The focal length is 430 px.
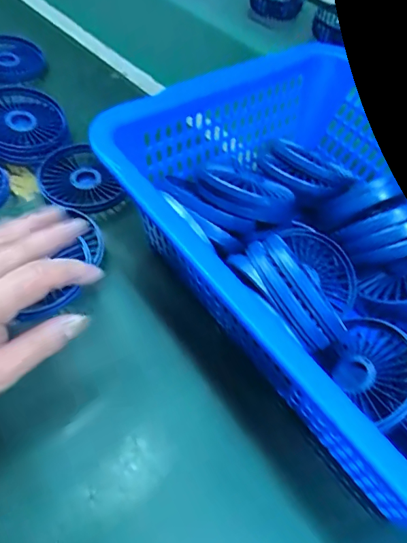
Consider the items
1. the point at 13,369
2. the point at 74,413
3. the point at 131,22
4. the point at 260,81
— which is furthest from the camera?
the point at 131,22

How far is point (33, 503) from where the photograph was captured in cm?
27.7

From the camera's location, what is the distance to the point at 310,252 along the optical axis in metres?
0.38

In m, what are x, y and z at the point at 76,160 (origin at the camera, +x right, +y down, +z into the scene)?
(-0.133, -0.116, 0.452)

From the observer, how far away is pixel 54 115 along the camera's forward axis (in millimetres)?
458

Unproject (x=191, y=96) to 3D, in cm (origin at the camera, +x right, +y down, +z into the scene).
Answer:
(-1.0, -14.4, 35.9)

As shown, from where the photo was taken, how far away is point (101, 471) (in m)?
0.29

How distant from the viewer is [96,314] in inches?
14.26

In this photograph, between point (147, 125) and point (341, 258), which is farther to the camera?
point (341, 258)

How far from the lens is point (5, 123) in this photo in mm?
434

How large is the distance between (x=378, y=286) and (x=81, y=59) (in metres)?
0.43

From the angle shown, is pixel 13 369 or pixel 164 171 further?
pixel 164 171

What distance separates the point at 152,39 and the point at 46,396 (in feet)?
4.56

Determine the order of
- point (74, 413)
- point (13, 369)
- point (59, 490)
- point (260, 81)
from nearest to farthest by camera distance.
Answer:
point (13, 369), point (59, 490), point (74, 413), point (260, 81)

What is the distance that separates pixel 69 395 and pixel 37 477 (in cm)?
5.7

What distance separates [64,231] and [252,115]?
0.749ft

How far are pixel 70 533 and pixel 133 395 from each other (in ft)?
0.32

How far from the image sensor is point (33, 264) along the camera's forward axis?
253 millimetres

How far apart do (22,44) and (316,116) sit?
1.221 feet

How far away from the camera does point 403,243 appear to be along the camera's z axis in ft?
1.12

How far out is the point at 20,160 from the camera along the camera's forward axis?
0.42 m

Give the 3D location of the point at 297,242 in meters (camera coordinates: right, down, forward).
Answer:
(0.082, -0.025, 0.381)

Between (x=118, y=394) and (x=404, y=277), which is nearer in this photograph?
(x=118, y=394)
